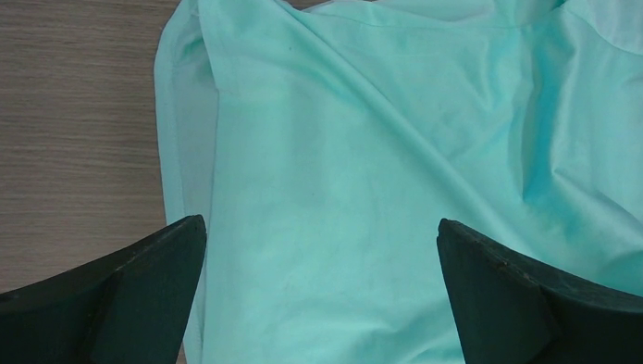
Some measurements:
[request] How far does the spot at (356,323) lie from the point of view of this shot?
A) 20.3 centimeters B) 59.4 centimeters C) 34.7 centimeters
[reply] C
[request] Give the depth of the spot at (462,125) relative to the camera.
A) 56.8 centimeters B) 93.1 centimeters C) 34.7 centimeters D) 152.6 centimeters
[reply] C
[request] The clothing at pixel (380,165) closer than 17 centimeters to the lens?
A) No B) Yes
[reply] A
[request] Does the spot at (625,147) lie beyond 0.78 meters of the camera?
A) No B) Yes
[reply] A
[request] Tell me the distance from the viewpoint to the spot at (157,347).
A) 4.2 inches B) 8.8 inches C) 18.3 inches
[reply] A
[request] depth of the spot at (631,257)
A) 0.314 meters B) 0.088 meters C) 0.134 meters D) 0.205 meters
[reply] A
